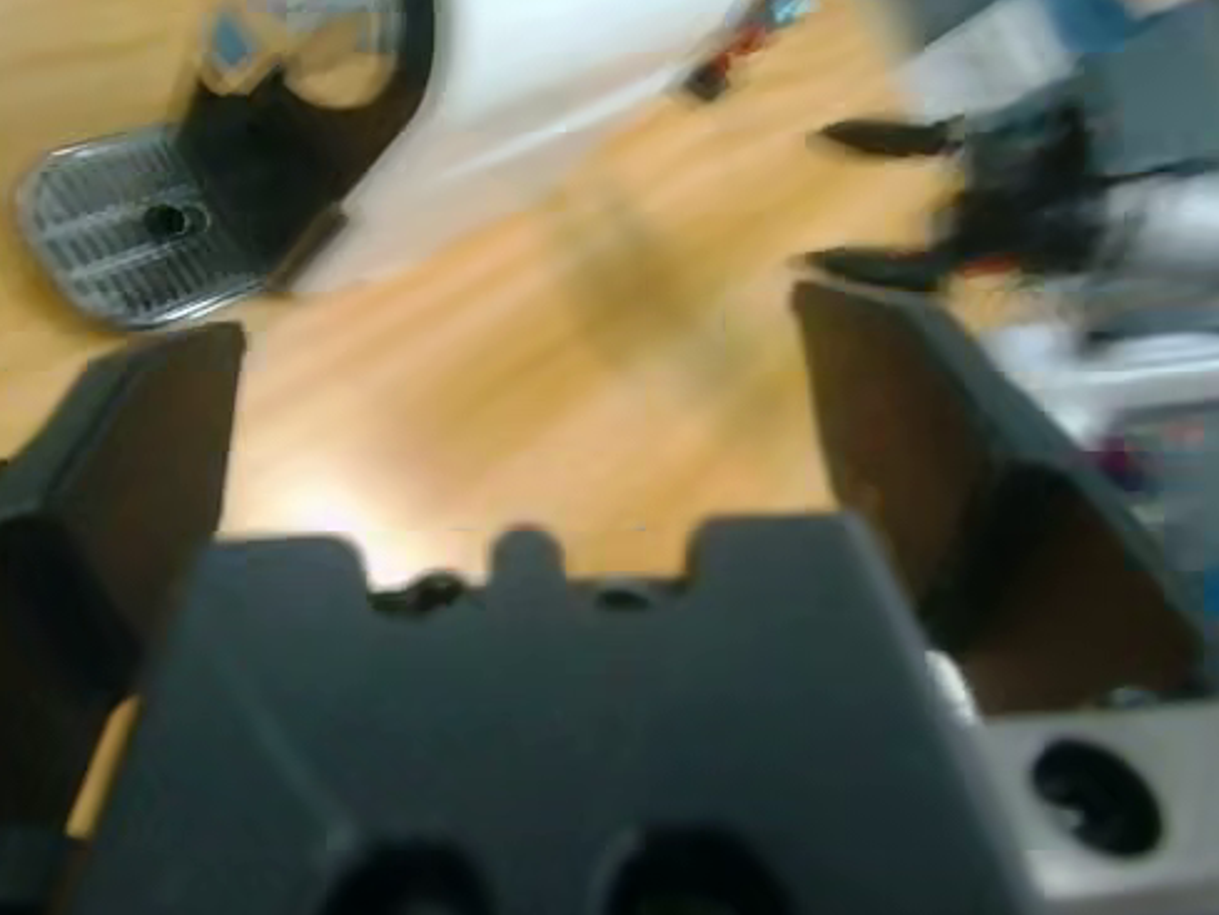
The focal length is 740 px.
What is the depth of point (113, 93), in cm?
34.2
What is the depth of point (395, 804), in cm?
4.3
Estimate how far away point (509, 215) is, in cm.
46.2
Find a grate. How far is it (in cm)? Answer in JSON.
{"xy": [123, 230], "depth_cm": 30.9}
